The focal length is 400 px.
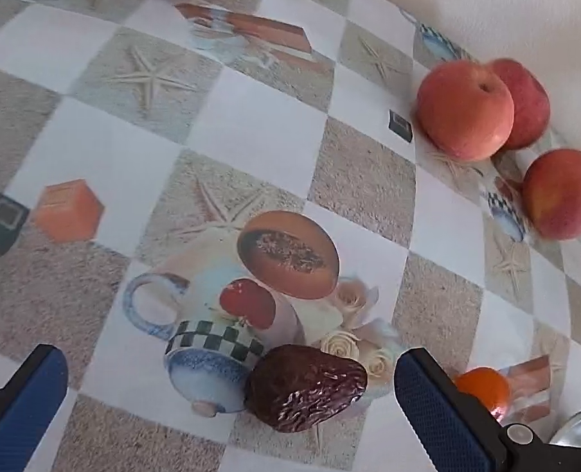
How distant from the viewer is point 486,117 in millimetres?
228

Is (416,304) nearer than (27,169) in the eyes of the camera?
No

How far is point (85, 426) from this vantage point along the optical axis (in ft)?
0.42

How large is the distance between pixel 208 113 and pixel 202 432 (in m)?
0.15

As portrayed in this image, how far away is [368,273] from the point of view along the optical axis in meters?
0.20

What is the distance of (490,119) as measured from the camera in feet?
0.75

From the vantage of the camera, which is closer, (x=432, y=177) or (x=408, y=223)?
(x=408, y=223)

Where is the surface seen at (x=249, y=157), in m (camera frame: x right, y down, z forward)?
(-0.020, -0.039, 0.195)

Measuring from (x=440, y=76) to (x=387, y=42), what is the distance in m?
0.08

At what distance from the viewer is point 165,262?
163 mm

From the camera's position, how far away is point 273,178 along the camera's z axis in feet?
0.65

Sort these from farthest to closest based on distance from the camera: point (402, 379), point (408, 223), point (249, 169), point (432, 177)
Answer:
point (432, 177) → point (408, 223) → point (249, 169) → point (402, 379)

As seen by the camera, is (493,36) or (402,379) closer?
(402,379)

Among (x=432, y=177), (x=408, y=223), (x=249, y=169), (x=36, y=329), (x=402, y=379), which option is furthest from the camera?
(x=432, y=177)

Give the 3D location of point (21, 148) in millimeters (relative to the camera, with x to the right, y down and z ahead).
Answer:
(-121, -41, 147)

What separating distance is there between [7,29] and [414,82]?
0.29 m

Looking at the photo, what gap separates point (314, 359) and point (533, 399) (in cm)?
20.6

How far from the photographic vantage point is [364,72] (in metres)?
0.27

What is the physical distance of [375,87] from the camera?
263 millimetres

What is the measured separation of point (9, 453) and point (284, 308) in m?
0.13

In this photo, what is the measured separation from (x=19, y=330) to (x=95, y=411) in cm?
4.5

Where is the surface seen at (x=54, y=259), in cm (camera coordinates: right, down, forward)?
(-9.7, 1.0, 14.2)

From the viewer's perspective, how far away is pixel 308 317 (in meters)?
0.18
